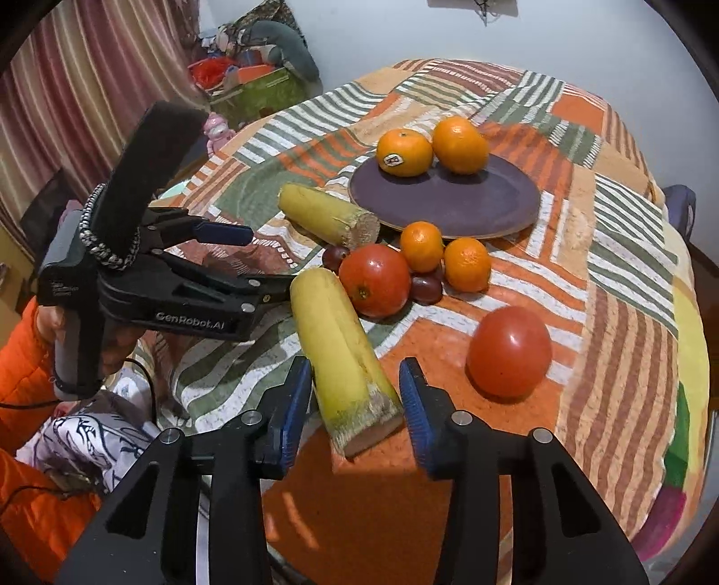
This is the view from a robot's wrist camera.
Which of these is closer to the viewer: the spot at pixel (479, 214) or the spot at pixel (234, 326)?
Going with the spot at pixel (234, 326).
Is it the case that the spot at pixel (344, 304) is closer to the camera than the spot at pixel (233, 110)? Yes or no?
Yes.
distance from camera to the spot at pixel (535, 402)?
Approximately 0.129 m.
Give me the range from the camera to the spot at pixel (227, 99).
About 1.147 m.
